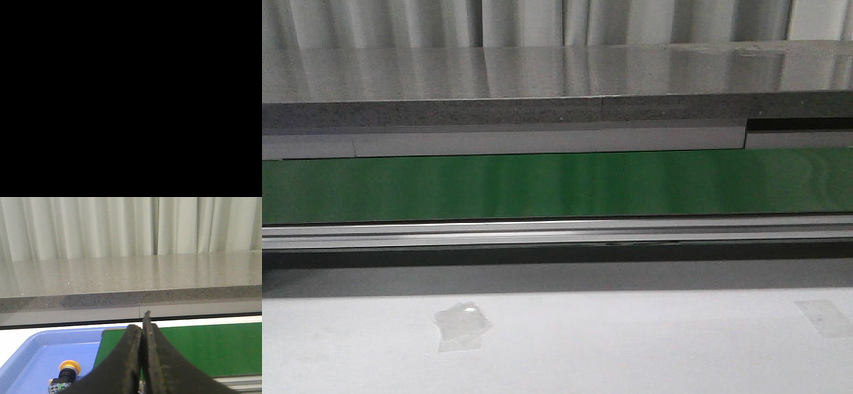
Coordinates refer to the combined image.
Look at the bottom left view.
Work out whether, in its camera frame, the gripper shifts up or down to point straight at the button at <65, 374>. Down
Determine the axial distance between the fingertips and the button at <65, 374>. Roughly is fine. 209 mm
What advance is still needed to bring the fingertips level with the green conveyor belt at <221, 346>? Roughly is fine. 218 mm
